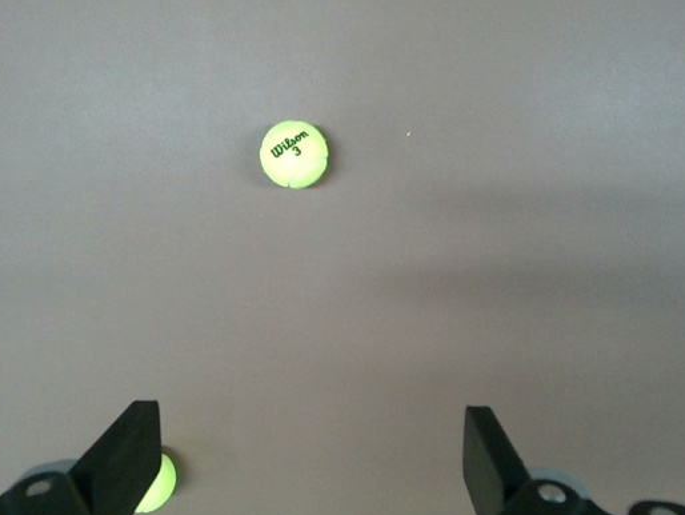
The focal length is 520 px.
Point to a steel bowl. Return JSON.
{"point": null}
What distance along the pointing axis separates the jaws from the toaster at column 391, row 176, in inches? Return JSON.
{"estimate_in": null}
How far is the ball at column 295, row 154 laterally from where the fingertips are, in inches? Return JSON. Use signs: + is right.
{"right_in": -1.5}
